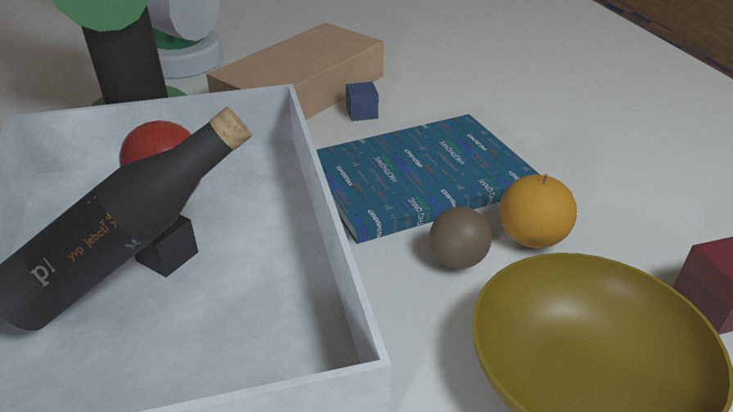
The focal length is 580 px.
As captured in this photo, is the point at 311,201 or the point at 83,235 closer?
the point at 83,235

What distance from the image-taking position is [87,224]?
433mm

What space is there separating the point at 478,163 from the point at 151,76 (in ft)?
1.26

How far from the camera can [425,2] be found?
43.41 inches

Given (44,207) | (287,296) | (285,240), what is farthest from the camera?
(44,207)

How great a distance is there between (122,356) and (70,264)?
0.08 m

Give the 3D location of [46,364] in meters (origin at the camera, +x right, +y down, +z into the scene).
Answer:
(-0.248, 0.123, 0.450)

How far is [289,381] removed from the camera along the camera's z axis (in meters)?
0.35

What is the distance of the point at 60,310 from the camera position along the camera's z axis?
460 millimetres

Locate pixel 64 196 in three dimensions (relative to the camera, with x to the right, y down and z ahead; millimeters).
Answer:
(-321, -10, 618)

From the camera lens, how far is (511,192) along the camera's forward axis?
1.783ft

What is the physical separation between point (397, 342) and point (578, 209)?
264mm

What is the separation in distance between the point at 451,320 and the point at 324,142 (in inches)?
12.11

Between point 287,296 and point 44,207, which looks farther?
point 44,207

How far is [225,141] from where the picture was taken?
0.44m

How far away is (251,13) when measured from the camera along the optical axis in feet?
3.46

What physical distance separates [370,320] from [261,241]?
20.4 centimetres

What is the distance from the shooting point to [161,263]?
1.684 feet

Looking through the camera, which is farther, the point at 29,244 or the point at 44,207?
the point at 44,207

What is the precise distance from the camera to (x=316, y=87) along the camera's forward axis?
2.440 ft

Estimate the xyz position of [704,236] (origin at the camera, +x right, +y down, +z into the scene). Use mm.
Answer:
(337, 31, 578)

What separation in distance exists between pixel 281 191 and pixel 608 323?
0.34m

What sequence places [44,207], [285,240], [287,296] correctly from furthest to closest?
1. [44,207]
2. [285,240]
3. [287,296]
